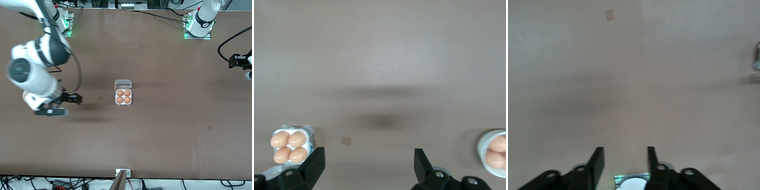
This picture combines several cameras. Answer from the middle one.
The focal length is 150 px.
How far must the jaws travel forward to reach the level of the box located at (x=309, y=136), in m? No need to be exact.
0.25
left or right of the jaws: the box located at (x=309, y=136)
left
